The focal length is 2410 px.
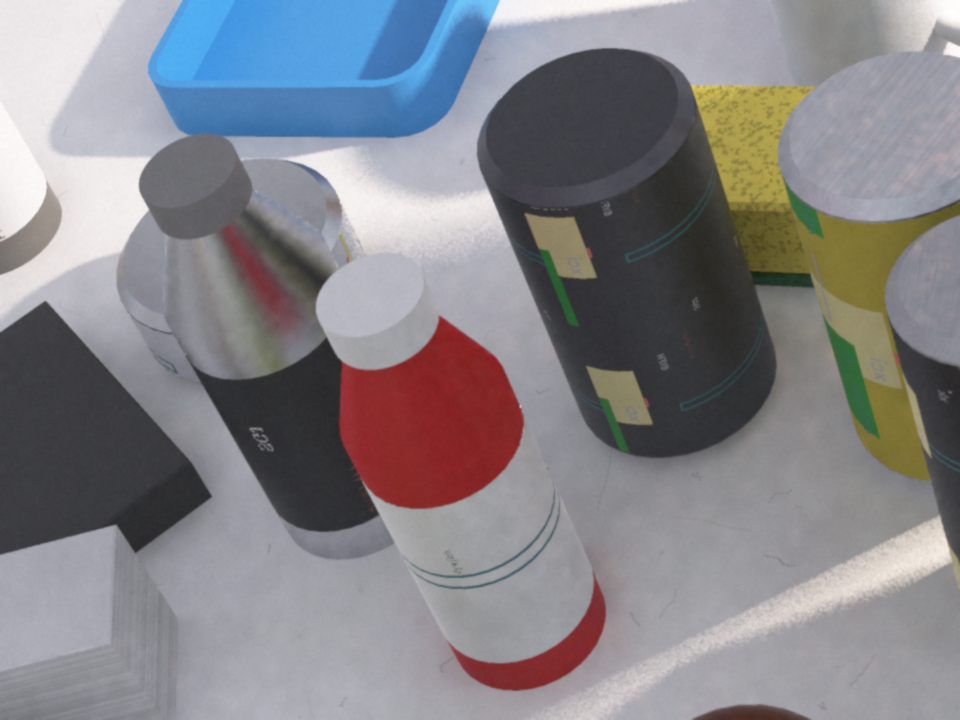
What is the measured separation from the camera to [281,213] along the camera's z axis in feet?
2.332

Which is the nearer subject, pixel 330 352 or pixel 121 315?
pixel 330 352

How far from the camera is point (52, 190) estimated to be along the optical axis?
3.095ft

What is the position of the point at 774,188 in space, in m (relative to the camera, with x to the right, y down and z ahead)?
(0.095, -0.055, 0.778)

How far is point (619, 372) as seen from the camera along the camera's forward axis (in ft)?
2.411

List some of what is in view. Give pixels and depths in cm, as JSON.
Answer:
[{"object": "bottle", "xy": [260, 338], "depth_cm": 70.5}, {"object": "box", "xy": [80, 445], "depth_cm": 82.3}]

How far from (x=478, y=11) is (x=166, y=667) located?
0.305 m

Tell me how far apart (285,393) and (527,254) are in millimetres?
84

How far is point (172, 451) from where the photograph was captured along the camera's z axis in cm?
80.7

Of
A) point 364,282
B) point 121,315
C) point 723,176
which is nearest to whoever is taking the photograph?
point 364,282

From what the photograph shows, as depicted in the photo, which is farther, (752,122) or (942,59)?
(752,122)

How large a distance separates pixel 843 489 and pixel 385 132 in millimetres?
260

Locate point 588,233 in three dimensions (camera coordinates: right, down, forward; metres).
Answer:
(0.031, -0.036, 0.690)

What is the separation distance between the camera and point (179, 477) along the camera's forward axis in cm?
80.3

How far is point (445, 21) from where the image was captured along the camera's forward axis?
90.8 cm

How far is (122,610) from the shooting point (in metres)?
0.734

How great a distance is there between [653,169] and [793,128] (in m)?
0.041

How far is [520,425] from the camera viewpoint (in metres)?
0.668
